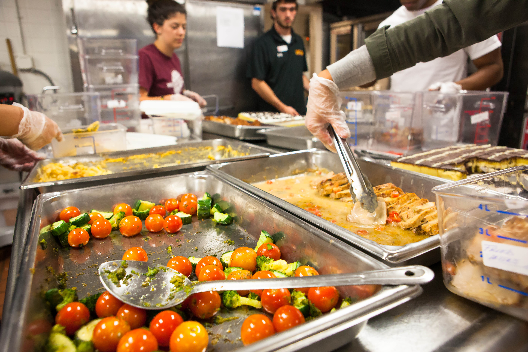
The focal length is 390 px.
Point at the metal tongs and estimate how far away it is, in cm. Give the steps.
Location: (355, 174)
Edge pixels: (330, 124), (373, 212)
Size in the image = √((373 - 330)² + (212 - 124)²) = 98 px
Physical size ≈ 14.0 cm
Distance = focal length · physical size / size in the image = 390 · 14.0 / 98 = 55.7 cm
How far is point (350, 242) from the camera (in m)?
0.443
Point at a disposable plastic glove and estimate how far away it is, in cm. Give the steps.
Location: (324, 111)
Edge pixels: (315, 73), (334, 151)
Size in the image = √((334 - 315)² + (151 - 73)²) = 80 px
Physical size ≈ 12.8 cm
Distance = focal length · physical size / size in the image = 390 · 12.8 / 80 = 62.4 cm
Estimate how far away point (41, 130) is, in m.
0.700
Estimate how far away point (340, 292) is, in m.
0.422
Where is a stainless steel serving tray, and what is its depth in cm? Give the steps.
Location: (144, 170)
Edge pixels: (22, 183), (275, 151)
Size in the image = √((275 - 22)² + (183 - 151)²) = 255 px
Physical size ≈ 46.3 cm
Distance = focal length · physical size / size in the image = 390 · 46.3 / 255 = 70.8 cm
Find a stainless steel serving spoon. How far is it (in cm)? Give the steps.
Location: (183, 286)
Edge pixels: (104, 284), (434, 276)
Size in the image = √((434 - 104)² + (284 - 276)²) = 330 px
Physical size ≈ 33.2 cm
Distance = focal length · physical size / size in the image = 390 · 33.2 / 330 = 39.2 cm
